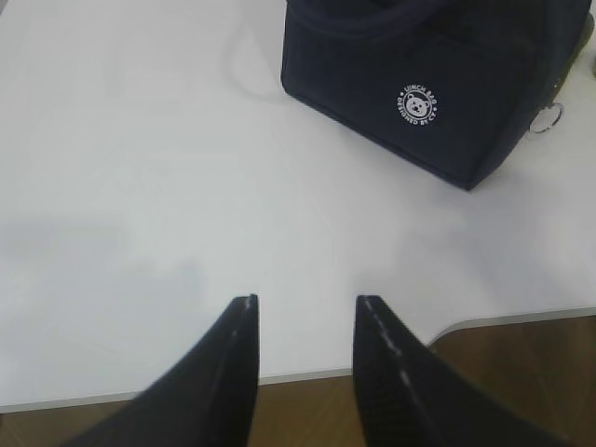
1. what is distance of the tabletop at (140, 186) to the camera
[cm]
38.4 cm.
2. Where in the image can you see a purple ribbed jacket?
No purple ribbed jacket in view.
